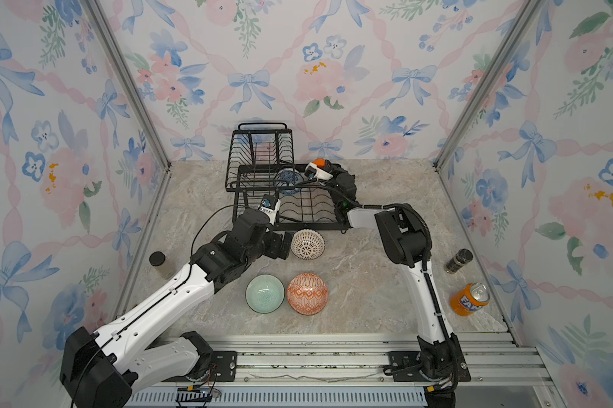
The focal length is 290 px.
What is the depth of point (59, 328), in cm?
68.4
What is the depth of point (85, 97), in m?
0.774
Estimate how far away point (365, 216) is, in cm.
78.8
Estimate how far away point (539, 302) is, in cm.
77.2
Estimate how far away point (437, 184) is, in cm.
116.8
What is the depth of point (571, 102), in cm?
69.3
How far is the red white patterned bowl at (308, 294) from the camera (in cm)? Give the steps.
Edge pixels: (293, 279), (322, 308)
Real span ≈ 11.5 cm
Apparent span = √((322 - 293)² + (308 - 279)²) = 41 px
Depth = focal length · real span / apparent span = 290 · 11.5 / 41 = 81.3 cm
